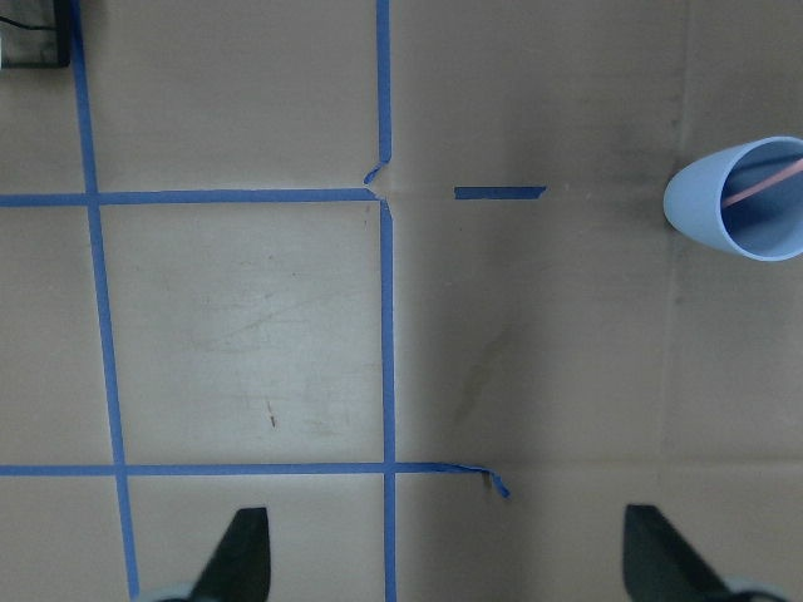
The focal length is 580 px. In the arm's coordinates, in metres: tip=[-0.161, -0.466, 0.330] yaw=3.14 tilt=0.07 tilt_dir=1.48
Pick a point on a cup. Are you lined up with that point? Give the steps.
Cup: pixel (744, 205)
Spot straight below the gripper: (422, 301)
Gap right in the image ~ 0.250 m
Gap up in the image ~ 0.078 m
Image right, in the arm's axes = (cos(yaw), sin(yaw)) = (cos(3.14), sin(3.14)) = (-1.000, 0.002)
Image up, in the arm's axes = (-sin(yaw), cos(yaw)) = (-0.002, -1.000)
Move = gap right * image right + gap up * image up = 0.250 * (-1.000, 0.002) + 0.078 * (-0.002, -1.000) = (-0.250, -0.077) m
Goal = tip + move = (-0.161, -0.466) + (-0.250, -0.077) = (-0.411, -0.543) m
Distance to move = sqrt((-0.250)**2 + (-0.077)**2) = 0.262 m
Lined up (within 0.02 m)? 0.262 >= 0.02, so no
